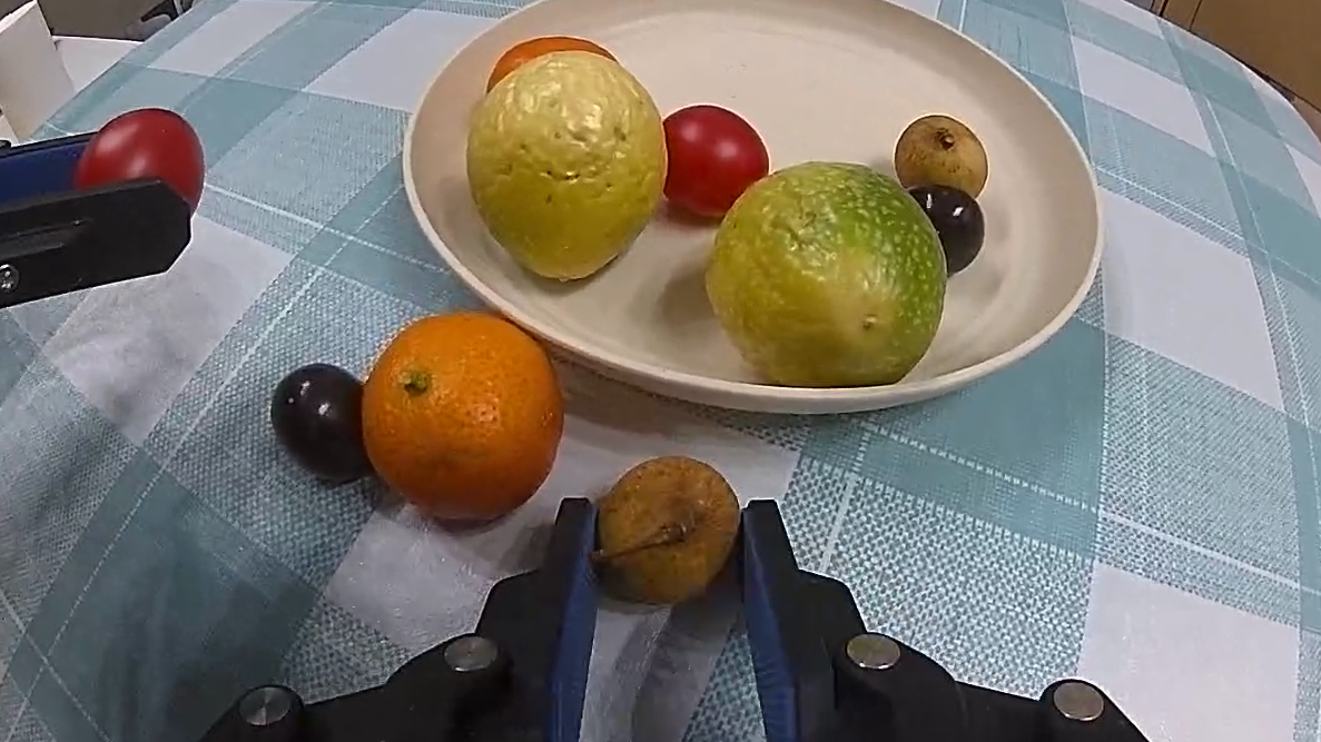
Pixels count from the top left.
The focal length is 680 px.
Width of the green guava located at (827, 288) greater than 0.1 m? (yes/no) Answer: no
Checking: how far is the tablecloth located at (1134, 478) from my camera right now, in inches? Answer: 5.8 in
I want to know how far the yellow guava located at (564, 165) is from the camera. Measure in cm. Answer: 14.5 cm
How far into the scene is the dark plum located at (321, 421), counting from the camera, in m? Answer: 0.130 m
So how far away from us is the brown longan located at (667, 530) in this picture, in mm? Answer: 114 mm
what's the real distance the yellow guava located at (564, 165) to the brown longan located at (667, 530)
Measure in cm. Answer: 8.1 cm
